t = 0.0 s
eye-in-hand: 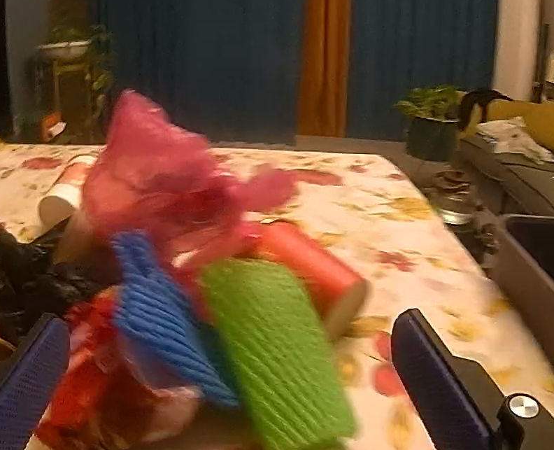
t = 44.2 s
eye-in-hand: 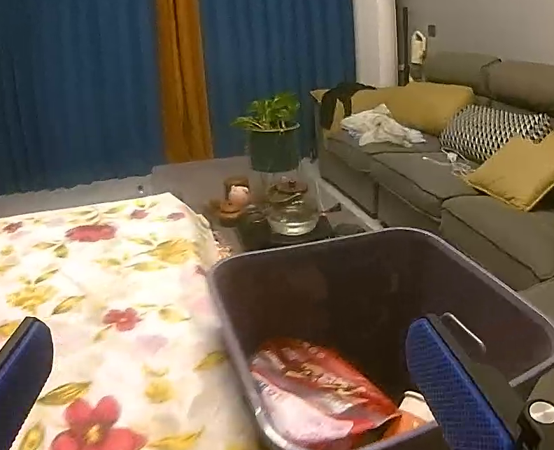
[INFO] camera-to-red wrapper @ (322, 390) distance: 36 centimetres
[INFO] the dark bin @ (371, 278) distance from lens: 43 centimetres
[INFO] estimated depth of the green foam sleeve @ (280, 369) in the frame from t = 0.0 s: 22 centimetres
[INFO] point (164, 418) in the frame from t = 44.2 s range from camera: 28 centimetres
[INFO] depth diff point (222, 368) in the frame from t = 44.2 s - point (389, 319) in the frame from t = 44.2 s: -12 centimetres
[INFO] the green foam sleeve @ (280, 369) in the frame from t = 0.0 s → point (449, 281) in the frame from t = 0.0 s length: 22 centimetres
